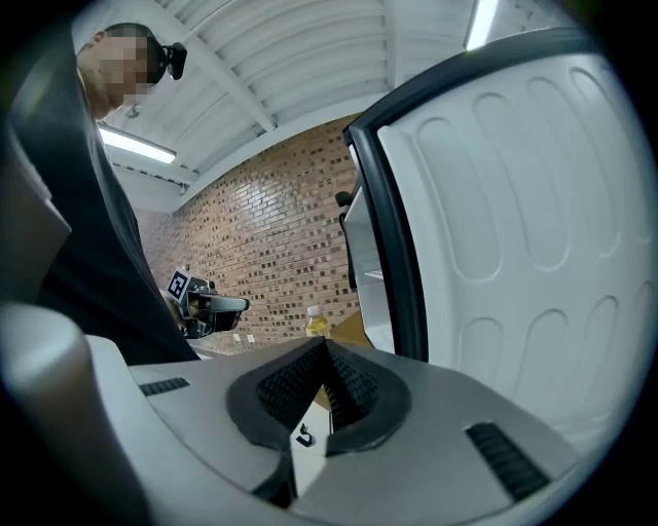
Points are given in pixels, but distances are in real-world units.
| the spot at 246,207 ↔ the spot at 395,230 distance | 1.82m |
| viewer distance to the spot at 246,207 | 1.58m |
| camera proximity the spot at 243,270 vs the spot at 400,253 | the spot at 400,253 |
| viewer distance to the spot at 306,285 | 1.42m |
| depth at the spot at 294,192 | 1.42m |
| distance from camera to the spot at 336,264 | 1.33m |
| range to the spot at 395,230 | 0.14m |
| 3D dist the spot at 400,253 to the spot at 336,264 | 1.20m |
